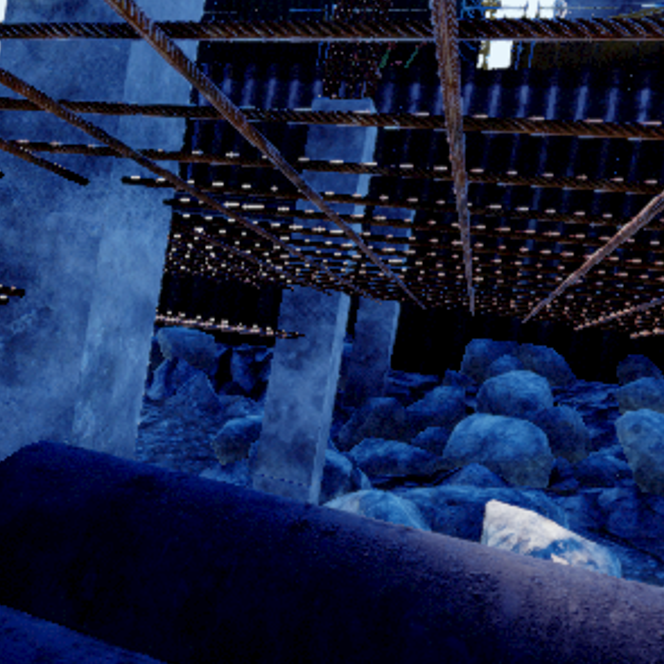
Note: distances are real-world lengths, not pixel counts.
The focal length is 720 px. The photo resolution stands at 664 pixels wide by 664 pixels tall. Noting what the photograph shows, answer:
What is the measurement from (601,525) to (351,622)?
792 cm

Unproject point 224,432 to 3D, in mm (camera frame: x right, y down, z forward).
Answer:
(-1411, 1282, 9123)

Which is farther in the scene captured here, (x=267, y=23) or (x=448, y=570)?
(x=448, y=570)

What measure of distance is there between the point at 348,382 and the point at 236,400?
195cm

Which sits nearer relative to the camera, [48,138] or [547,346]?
[48,138]

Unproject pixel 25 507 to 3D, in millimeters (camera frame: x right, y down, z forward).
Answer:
(-602, 345, 1335)

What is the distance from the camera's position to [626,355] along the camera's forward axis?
560 inches

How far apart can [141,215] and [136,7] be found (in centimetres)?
195

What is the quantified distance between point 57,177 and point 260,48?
1601 cm

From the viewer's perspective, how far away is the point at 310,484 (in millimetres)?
7531

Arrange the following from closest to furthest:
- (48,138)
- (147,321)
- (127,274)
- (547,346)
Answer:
1. (48,138)
2. (127,274)
3. (147,321)
4. (547,346)

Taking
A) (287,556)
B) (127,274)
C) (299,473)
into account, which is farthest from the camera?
(299,473)

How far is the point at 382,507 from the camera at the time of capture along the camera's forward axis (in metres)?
5.46

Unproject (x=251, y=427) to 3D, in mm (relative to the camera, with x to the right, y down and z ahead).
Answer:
(-1081, 1235, 9267)

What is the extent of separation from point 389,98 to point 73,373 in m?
13.5

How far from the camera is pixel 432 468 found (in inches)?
405

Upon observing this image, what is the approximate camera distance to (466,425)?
1037cm

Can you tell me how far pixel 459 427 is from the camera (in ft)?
34.2

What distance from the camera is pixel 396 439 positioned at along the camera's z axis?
11420mm

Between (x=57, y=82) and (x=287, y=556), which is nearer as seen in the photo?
(x=287, y=556)

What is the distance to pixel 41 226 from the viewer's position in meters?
2.68

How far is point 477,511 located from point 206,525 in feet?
17.7

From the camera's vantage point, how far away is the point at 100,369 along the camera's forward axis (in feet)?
9.13
